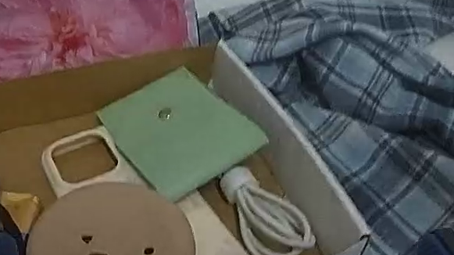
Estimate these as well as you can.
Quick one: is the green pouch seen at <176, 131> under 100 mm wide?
Yes.
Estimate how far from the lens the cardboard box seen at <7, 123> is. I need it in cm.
~30.4 cm.
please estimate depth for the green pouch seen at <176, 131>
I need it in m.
~0.284 m.
